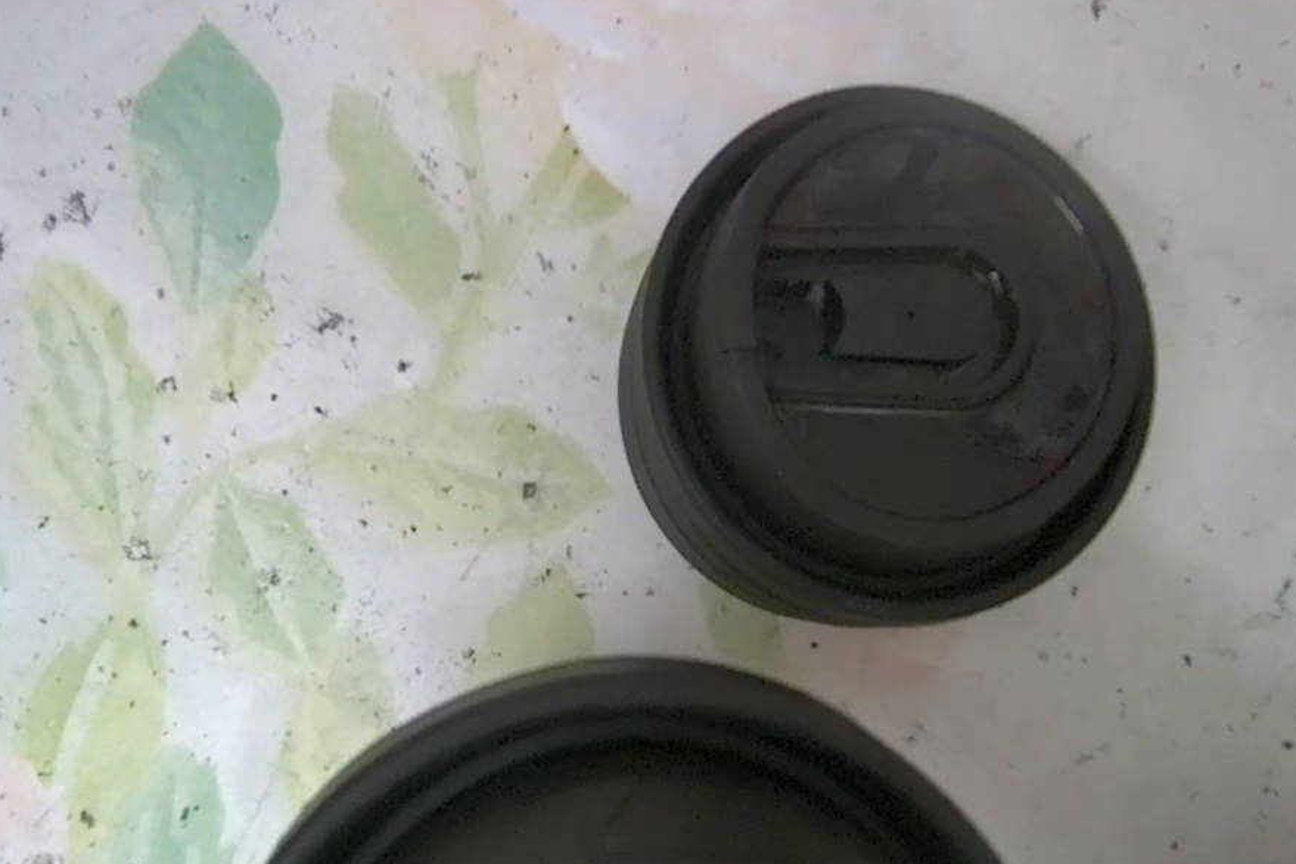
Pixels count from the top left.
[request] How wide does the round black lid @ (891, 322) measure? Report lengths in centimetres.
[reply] 8.5 centimetres
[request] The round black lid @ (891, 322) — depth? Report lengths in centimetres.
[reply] 15.8 centimetres
